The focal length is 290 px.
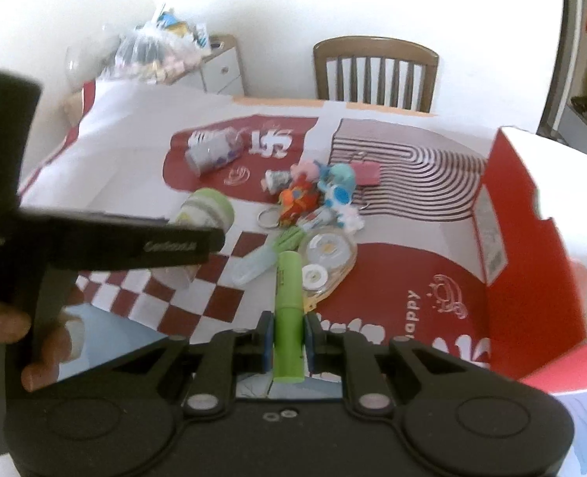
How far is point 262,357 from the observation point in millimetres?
92

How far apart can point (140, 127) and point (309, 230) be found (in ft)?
1.478

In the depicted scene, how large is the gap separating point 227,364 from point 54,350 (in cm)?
10.1

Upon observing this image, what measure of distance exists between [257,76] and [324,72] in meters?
0.303

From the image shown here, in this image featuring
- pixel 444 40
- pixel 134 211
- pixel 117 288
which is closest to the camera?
pixel 117 288

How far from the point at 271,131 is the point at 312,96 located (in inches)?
31.76

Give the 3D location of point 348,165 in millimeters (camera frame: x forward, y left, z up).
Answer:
(285, -56, 74)

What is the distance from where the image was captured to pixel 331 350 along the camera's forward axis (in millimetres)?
94

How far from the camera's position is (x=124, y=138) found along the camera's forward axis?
47.8 centimetres

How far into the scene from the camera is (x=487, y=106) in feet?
2.869

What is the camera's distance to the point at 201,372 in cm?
6.7

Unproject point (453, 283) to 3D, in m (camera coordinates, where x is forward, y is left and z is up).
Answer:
(0.223, -0.139, -0.038)

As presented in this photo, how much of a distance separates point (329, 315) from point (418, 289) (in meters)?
0.077

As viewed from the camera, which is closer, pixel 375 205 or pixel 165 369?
pixel 165 369

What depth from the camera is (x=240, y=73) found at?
1.027m

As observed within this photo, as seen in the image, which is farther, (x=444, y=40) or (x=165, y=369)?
(x=444, y=40)

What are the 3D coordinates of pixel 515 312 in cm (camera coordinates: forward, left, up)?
(15.6, -15.8, -5.0)

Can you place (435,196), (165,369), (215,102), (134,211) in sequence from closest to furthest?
(165,369)
(435,196)
(134,211)
(215,102)

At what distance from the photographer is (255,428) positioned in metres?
0.048

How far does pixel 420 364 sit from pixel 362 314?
5.85 inches

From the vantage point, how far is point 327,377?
187mm

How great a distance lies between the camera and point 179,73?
2.222 ft
